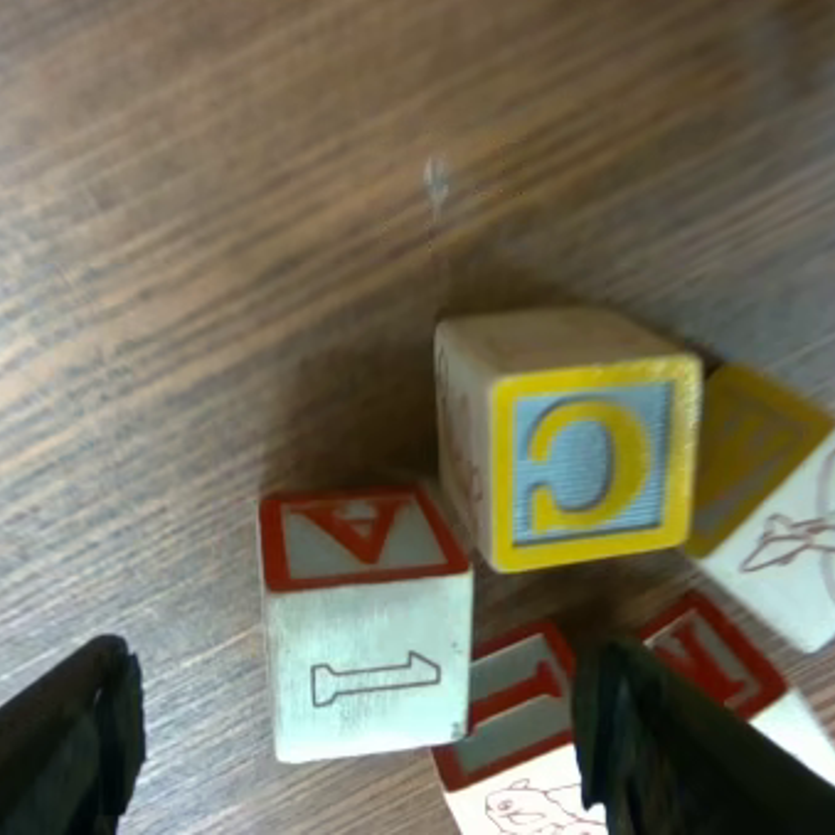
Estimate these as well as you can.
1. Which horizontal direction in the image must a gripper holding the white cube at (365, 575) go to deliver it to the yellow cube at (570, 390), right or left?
right
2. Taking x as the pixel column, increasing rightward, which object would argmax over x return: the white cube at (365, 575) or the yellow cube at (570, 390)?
the yellow cube
